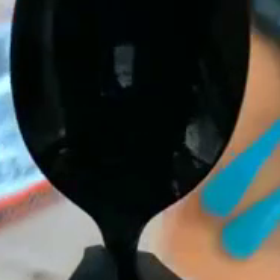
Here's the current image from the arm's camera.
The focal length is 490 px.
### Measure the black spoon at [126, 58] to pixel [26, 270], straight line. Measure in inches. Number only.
8.0

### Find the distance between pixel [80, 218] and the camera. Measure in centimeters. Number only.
27.7

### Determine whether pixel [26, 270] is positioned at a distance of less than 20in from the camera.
Yes

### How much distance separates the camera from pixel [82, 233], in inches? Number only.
10.8

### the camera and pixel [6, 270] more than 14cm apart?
Yes

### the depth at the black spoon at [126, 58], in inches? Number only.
3.7

